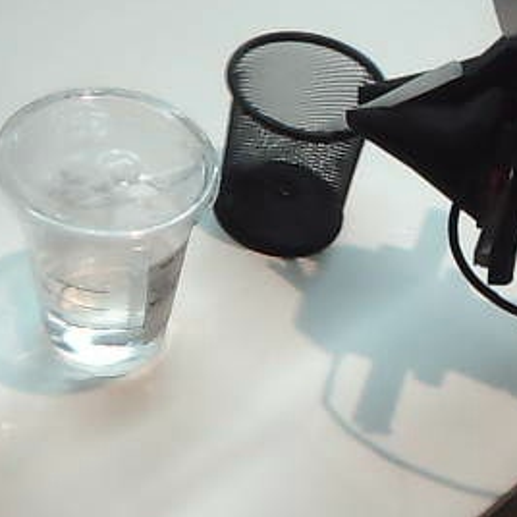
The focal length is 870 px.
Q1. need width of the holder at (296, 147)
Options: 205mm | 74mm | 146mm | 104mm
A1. 74mm

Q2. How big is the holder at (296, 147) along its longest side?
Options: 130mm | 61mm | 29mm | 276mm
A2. 130mm

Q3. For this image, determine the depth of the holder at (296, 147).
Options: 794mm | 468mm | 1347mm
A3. 468mm

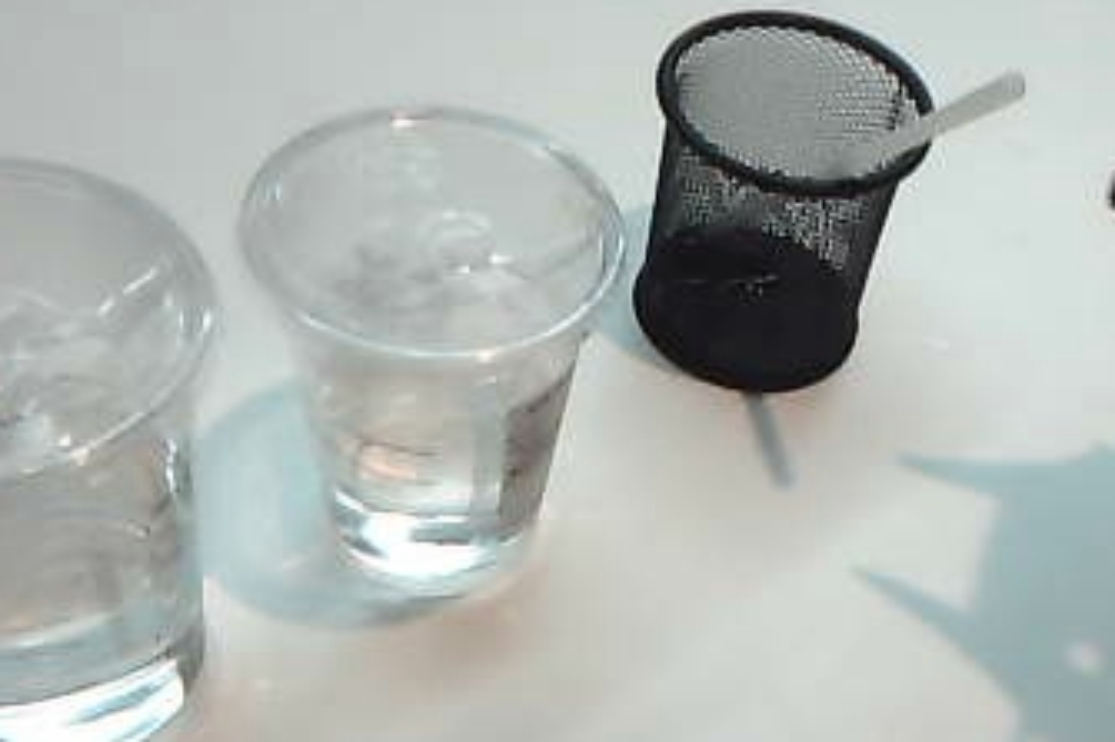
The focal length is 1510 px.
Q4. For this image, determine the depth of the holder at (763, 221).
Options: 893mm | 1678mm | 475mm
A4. 475mm

